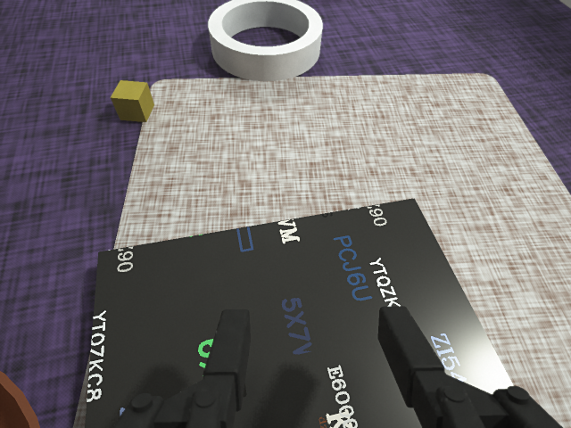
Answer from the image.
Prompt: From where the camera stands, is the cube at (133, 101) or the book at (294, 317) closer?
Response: Closer: the book

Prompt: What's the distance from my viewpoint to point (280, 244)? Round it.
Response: Its depth is about 0.20 metres.

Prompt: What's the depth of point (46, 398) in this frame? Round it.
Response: Roughly 0.17 metres from the viewpoint.

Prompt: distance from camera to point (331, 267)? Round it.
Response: That's 0.19 metres.

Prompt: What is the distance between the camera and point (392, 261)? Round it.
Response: It's 0.20 metres away.

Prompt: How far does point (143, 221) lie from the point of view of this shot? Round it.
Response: Its depth is about 0.23 metres.

